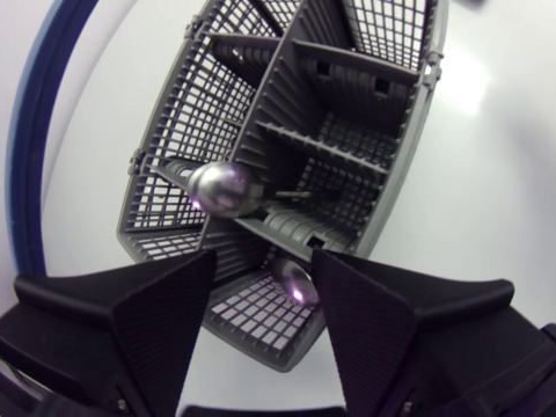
<question>Tell me the depth offset from the basket @ <309, 127> to point <95, 213>. A rough figure will do.</question>
<answer>18 cm.</answer>
<question>Give me the depth of point <121, 173>. A rough figure will do.</question>
<answer>35 cm.</answer>
<question>In this picture, how far from the camera is point <487, 224>? A rough figure will do.</question>
<answer>17 cm.</answer>
